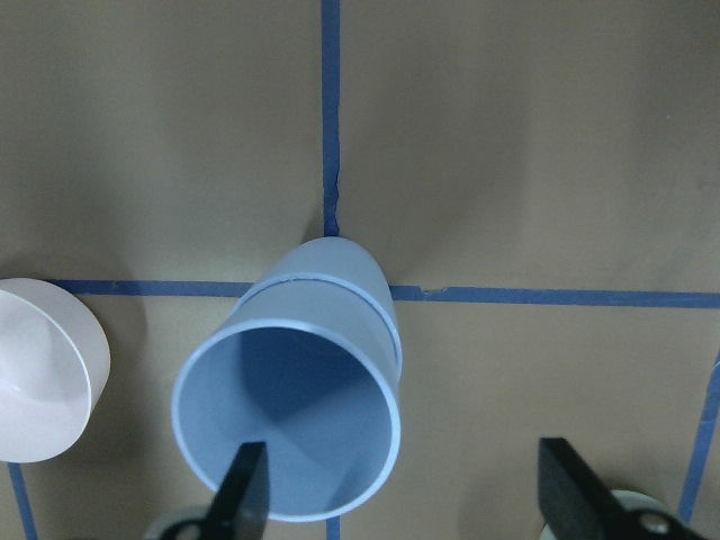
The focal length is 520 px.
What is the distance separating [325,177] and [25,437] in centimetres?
25.7

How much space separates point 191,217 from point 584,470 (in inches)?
10.04

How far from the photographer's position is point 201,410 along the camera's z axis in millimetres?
206

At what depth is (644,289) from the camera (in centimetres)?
30.9

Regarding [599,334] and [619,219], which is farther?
[599,334]

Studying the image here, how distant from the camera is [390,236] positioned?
12.14 inches

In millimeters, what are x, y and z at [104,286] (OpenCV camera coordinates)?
(-163, 10, 329)

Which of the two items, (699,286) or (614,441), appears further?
(614,441)

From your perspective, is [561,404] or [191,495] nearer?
[561,404]

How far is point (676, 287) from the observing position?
30.7 centimetres

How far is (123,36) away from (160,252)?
122mm

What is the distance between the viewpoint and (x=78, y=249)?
0.323 meters

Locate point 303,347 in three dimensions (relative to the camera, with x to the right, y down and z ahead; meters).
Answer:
(-0.033, 0.043, 0.289)

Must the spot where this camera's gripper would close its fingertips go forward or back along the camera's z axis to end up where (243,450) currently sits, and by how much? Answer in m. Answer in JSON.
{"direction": "back", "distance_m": 0.018}

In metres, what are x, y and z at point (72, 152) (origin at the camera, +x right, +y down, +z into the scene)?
(-0.169, -0.069, 0.305)

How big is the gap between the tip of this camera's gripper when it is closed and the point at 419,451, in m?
0.207

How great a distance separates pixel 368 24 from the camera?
0.896 feet

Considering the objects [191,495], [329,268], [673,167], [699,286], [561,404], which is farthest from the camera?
[191,495]

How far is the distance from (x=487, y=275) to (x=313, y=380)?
12.2cm

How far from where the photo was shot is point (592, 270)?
30.7 centimetres

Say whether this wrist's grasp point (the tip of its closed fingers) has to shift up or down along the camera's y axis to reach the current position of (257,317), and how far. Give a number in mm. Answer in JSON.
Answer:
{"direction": "up", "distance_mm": 41}

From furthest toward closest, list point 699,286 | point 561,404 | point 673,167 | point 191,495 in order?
point 191,495, point 561,404, point 699,286, point 673,167

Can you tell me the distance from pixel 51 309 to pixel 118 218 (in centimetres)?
6.4

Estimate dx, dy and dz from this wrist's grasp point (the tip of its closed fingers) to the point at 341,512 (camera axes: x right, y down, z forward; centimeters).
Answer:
(-1.9, 2.7, 2.2)

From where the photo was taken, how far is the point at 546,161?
289mm

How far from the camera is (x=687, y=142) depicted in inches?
11.06

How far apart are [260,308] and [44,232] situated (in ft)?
0.693
